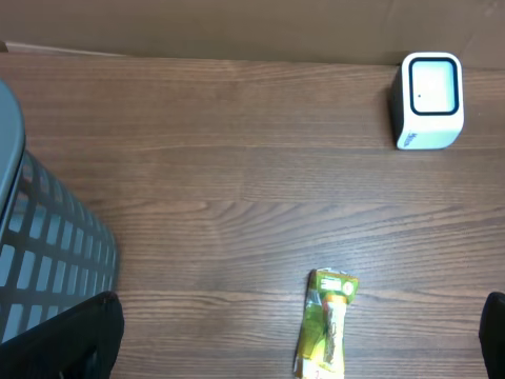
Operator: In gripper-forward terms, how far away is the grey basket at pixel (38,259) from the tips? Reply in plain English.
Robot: About 138 millimetres along the axis.
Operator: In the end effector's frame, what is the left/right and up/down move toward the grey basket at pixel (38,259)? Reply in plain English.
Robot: Shift 198 millimetres to the left and 89 millimetres down.
